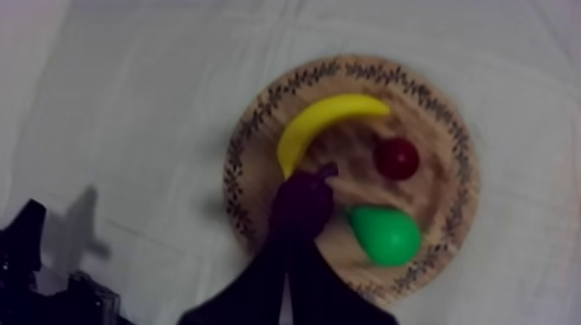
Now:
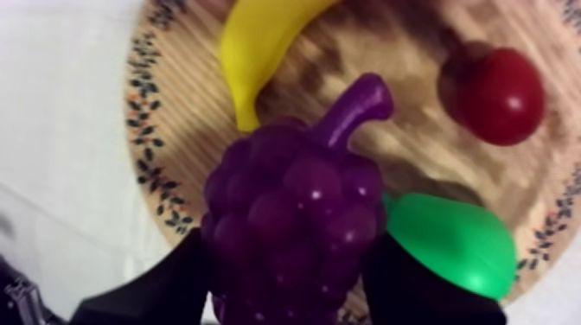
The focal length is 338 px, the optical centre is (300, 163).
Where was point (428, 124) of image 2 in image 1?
[371, 178]
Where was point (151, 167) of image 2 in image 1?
[235, 203]
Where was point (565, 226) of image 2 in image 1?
[460, 223]
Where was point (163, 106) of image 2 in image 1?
[244, 173]
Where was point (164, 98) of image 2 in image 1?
[245, 170]
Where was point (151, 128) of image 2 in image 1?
[237, 183]
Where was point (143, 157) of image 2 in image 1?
[231, 198]
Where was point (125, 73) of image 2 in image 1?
[226, 157]
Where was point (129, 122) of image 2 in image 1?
[225, 181]
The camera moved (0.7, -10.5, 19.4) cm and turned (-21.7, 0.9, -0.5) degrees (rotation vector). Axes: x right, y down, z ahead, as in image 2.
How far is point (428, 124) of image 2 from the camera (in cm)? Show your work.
Match in image 1: (371, 178)
Lens distortion: too large to triangulate
Estimated depth ≈ 17.0 cm
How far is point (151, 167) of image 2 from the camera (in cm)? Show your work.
Match in image 1: (235, 203)
Lens distortion: too large to triangulate
Estimated depth ≈ 19.1 cm
